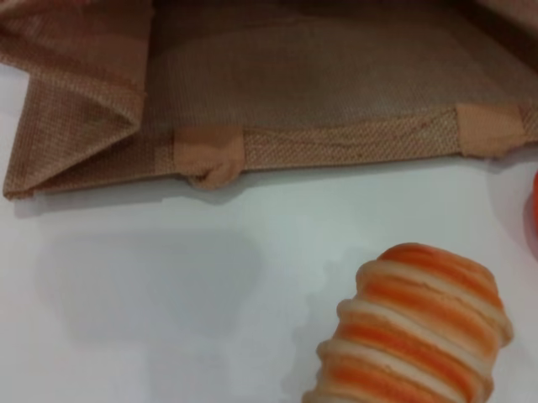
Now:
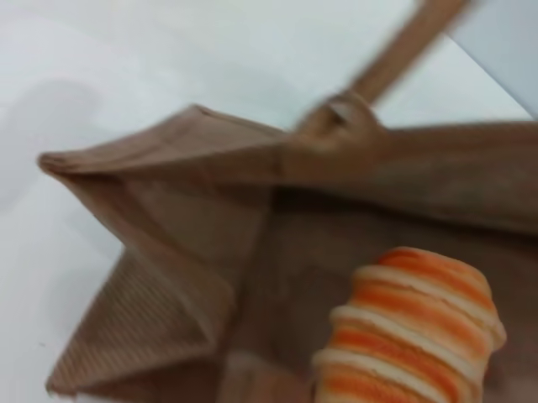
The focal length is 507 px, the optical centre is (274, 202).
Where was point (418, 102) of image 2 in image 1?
out of view
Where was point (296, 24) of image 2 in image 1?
out of view
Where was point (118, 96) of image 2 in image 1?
out of view
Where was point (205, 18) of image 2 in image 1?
out of view
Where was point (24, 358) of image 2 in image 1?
out of view
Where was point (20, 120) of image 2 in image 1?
out of view
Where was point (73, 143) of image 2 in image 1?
out of view
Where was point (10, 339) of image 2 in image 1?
out of view
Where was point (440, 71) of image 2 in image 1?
out of view
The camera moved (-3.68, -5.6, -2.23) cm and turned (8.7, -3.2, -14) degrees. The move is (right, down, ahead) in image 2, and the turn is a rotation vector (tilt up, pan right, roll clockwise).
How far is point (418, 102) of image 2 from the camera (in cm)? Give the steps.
In image 1: out of view, so can't triangulate
Estimated depth ≈ 45.8 cm
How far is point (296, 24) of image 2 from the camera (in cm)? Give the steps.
In image 1: out of view, so can't triangulate
Estimated depth ≈ 54.0 cm
